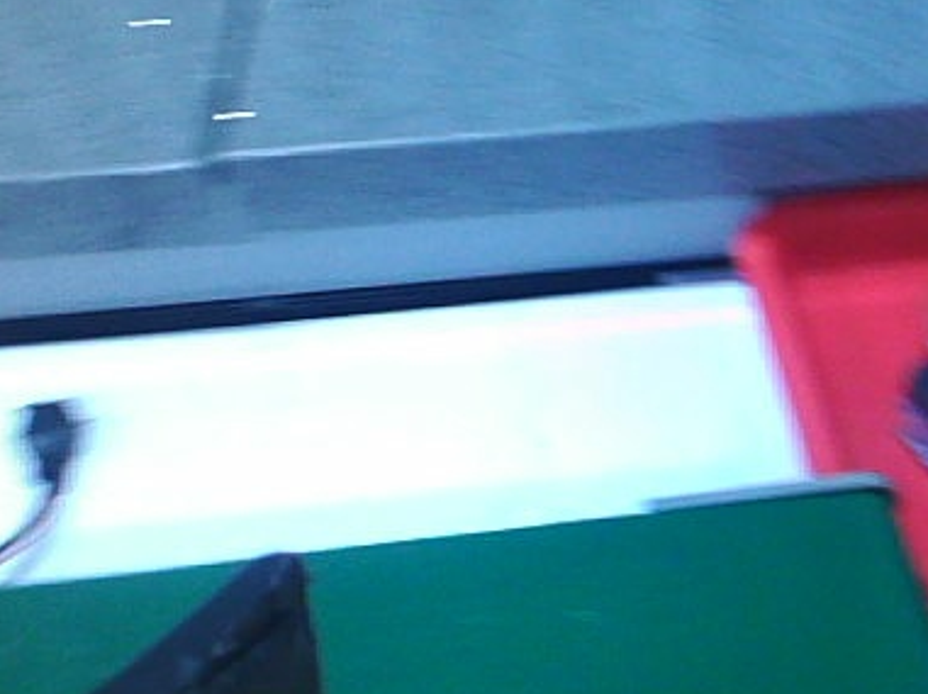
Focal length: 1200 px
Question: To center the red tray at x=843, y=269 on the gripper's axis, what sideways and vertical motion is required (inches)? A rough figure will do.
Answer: right by 3, down by 4

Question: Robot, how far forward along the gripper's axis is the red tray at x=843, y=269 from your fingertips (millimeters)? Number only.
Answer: 407

